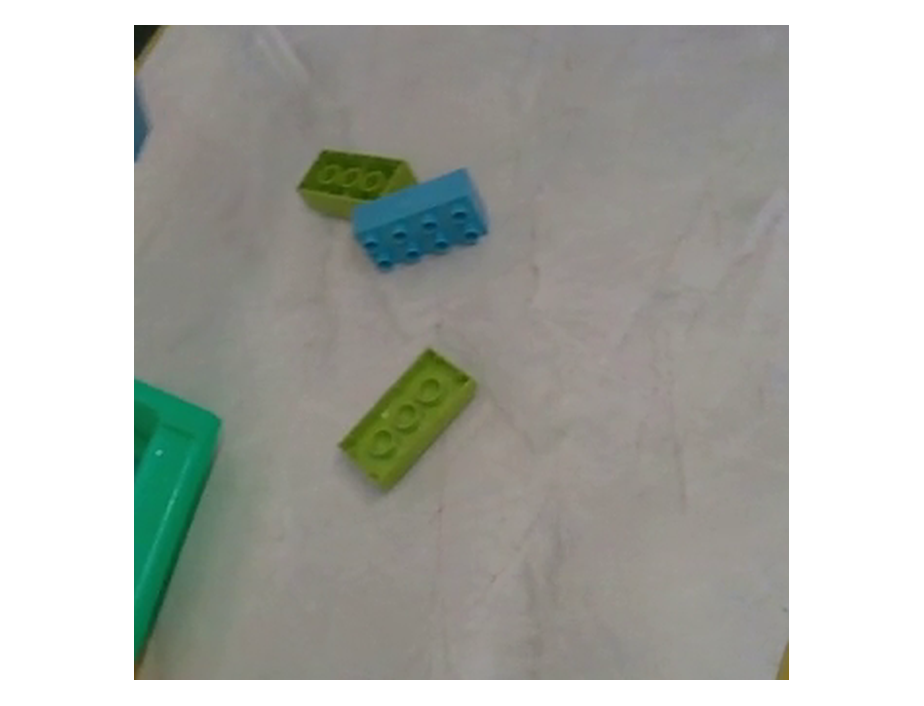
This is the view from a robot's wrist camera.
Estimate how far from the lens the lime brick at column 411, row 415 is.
0.351m
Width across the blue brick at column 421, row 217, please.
0.035m
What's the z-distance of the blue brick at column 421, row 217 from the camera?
0.381m
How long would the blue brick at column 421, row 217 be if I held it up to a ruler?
0.063m
